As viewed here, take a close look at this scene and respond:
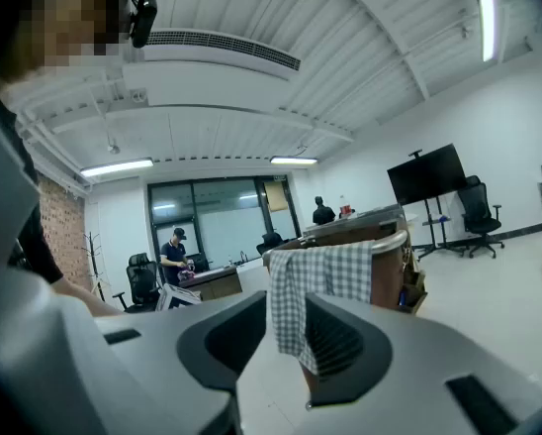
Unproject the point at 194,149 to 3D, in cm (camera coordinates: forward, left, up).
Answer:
(257.8, 148.0, 128.3)

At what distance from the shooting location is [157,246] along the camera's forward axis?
106.53 inches

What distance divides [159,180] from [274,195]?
2.81 m

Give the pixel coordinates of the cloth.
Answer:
(317,282)

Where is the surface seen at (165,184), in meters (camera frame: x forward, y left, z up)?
(3.008, 2.379, 0.718)

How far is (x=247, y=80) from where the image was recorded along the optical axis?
118.3 cm

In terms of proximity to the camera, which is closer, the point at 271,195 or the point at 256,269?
the point at 256,269

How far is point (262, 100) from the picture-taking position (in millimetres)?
1495

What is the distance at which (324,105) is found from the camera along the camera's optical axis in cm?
204.2

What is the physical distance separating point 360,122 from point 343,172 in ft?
4.27

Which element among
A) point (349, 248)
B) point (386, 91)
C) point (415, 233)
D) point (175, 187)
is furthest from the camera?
point (175, 187)

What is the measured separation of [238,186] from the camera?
3.74 m

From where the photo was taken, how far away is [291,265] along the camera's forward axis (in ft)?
1.25

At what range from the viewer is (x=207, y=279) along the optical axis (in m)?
1.87

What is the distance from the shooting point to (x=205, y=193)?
11.080 ft

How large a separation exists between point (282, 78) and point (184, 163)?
250.4 centimetres

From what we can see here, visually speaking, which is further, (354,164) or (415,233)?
(354,164)

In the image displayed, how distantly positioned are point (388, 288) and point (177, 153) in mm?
3378
